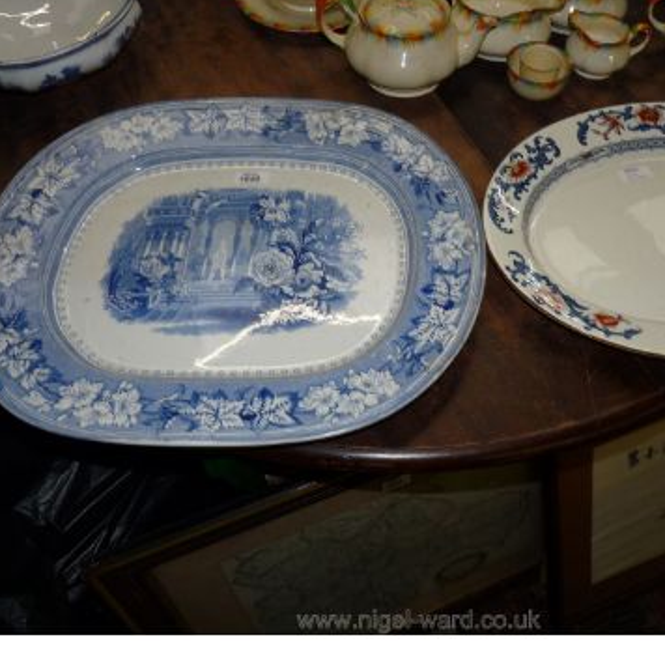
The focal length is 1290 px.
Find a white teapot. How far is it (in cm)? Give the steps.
Pixel: (404, 38)
Opposite edges: (318, 23), (477, 49)
Size in the image = √((477 - 318)² + (49 - 23)²) = 161 px
Actual size ≈ 19.6 cm
Distance = focal length · actual size / size in the image = 1290 · 19.6 / 161 = 157.0 cm
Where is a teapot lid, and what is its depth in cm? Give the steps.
Pixel: (404, 12)
Opposite edges: (361, 10), (447, 12)
Size in the image = √((447 - 361)² + (12 - 10)²) = 86 px
Actual size ≈ 10.6 cm
Distance = focal length · actual size / size in the image = 1290 · 10.6 / 86 = 159.0 cm
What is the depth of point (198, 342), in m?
1.417
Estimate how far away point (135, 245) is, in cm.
150.1
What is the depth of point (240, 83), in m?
1.660
